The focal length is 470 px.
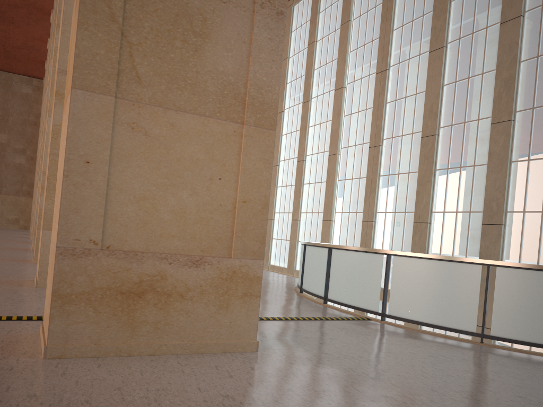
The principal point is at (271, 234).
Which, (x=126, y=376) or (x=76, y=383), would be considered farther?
(x=126, y=376)

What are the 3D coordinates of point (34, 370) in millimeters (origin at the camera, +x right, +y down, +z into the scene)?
(-2816, 1614, 5568)

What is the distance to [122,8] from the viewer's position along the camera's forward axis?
6328mm

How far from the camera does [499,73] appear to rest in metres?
16.2

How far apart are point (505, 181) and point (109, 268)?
13809 mm

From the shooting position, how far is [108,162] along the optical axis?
20.8 feet

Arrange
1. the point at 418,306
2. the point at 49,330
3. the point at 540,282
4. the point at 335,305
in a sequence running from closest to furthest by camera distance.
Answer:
the point at 49,330 < the point at 540,282 < the point at 418,306 < the point at 335,305

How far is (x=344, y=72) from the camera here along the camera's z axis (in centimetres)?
2448

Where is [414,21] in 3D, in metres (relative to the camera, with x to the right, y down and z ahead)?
(6.20, -9.22, 20.37)

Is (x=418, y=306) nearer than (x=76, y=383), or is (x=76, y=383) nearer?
(x=76, y=383)

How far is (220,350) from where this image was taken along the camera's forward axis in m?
7.14

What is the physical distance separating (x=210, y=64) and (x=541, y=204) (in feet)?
39.9

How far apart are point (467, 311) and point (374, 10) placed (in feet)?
59.0

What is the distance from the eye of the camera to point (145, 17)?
21.3ft

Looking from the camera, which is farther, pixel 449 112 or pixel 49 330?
pixel 449 112

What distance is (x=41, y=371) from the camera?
218 inches

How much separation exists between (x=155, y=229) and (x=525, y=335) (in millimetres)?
7604

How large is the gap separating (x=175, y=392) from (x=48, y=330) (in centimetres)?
205

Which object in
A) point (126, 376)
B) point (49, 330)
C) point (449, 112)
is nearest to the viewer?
point (126, 376)

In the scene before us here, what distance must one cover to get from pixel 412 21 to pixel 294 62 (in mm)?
10629

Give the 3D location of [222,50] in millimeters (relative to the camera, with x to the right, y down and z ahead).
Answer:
(-728, -2765, 7040)

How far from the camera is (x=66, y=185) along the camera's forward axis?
20.0 ft

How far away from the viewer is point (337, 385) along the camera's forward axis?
6.09 meters
